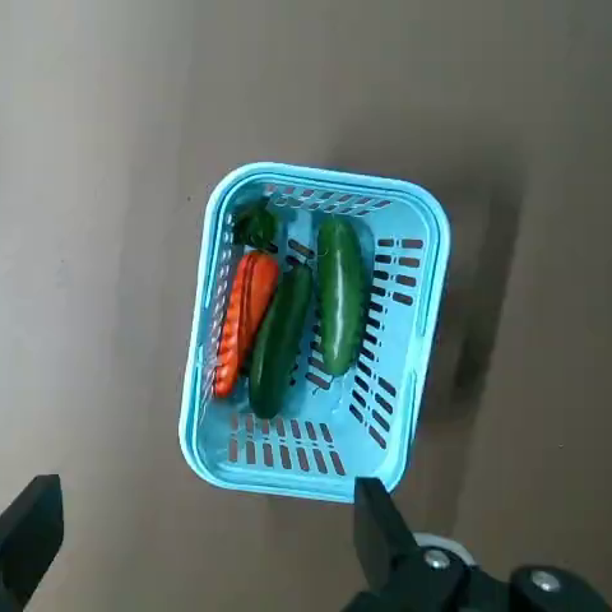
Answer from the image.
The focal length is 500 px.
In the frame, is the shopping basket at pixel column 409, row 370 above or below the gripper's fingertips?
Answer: above
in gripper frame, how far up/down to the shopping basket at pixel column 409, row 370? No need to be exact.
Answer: down 3 cm
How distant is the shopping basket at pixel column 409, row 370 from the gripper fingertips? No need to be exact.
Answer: roughly 31 cm
